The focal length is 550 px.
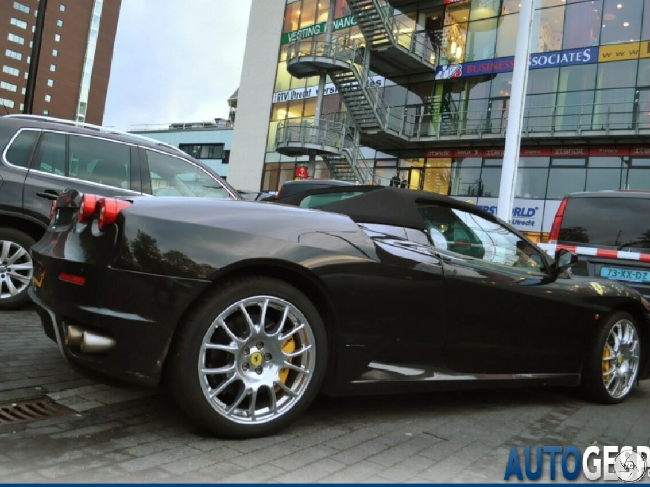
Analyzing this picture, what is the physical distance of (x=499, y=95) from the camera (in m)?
23.9

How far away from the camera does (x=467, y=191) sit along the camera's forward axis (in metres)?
24.8

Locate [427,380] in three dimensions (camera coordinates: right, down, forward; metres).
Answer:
(0.58, 0.77, 3.12)

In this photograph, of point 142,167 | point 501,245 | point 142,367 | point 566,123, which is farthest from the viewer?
point 566,123

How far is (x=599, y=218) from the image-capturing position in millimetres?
6120

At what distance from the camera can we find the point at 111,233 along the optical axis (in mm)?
2584

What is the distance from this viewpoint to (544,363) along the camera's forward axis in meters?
3.77

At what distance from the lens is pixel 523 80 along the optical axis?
424 inches

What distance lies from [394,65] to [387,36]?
242 cm

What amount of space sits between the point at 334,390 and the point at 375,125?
22.3 metres

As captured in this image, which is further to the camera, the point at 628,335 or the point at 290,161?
the point at 290,161

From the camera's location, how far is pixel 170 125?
5085 cm

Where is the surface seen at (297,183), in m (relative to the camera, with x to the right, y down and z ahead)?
(-0.42, -0.91, 8.36)

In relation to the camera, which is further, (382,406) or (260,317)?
(382,406)

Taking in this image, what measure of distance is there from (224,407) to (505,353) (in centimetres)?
184

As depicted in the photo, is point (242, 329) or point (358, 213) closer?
point (242, 329)

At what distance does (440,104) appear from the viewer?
25.9 metres

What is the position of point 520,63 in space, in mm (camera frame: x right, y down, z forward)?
(3785, -3479, 10690)

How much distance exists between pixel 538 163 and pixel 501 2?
7668mm

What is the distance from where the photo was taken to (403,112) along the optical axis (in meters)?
26.6

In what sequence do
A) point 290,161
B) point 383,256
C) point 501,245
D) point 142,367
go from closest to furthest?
1. point 142,367
2. point 383,256
3. point 501,245
4. point 290,161

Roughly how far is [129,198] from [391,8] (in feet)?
87.8

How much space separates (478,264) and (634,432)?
4.88 feet
